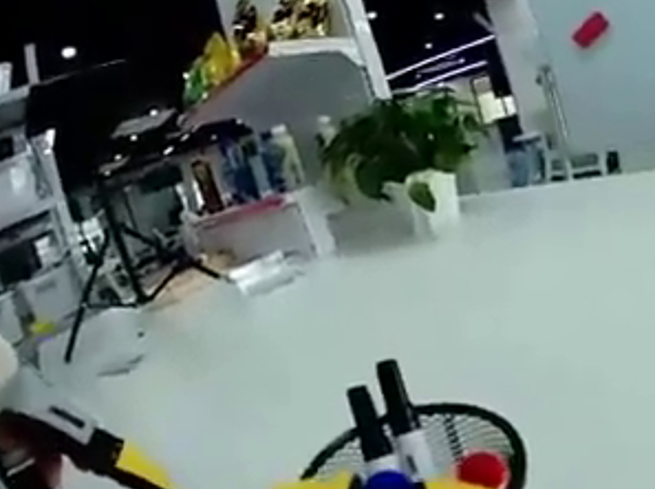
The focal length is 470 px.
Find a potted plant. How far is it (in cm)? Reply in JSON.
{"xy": [402, 148], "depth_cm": 90.2}
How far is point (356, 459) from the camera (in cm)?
18.8
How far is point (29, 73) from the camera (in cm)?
154.7
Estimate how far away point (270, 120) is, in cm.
156.7
